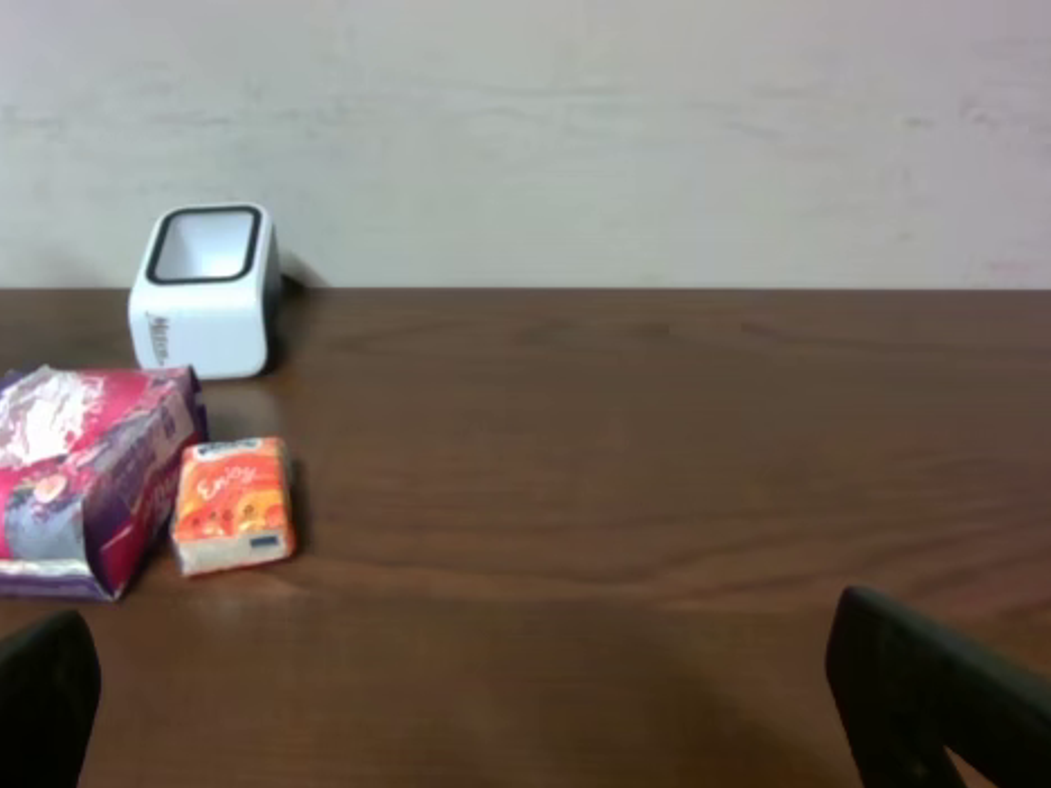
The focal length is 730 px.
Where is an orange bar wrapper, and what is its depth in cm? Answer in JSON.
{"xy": [232, 530], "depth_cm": 32.2}
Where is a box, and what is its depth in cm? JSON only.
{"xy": [16, 506], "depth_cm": 29.9}
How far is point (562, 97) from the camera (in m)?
0.525
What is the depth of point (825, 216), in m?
0.556
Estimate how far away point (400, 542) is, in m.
0.352
